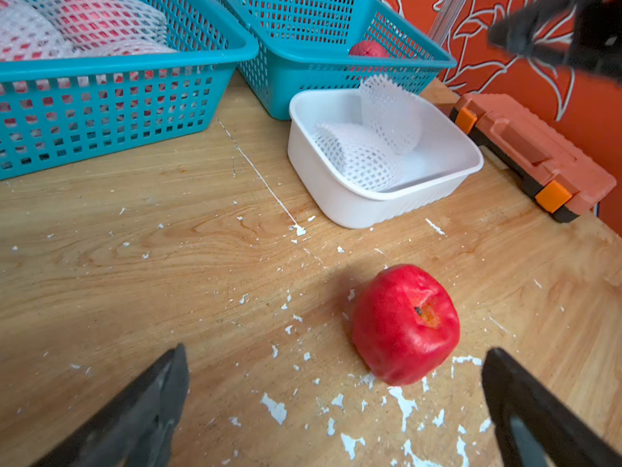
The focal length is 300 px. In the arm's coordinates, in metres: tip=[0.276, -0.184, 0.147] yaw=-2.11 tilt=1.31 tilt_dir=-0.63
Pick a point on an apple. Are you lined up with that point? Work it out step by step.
Apple: pixel (405, 323)
Where the gripper would land, going straight down: (266, 450)
Offset right in the picture ≈ 0.070 m
Offset up in the picture ≈ 0.053 m
Picture right, in the arm's axes = (cos(yaw), sin(yaw)) = (cos(-2.11), sin(-2.11)) = (-0.513, -0.858)
Picture up, in the arm's axes = (-sin(yaw), cos(yaw)) = (0.858, -0.513)
Move = offset right × picture right + offset up × picture up = 0.070 × (-0.513, -0.858) + 0.053 × (0.858, -0.513) = (0.010, -0.087) m
New position = tip + move = (0.276, -0.184) + (0.010, -0.087) = (0.286, -0.271) m
Distance to move = √(0.010² + (-0.087)²) = 0.088 m
Lined up (within 0.02 m)? 0.088 ≥ 0.02, so no
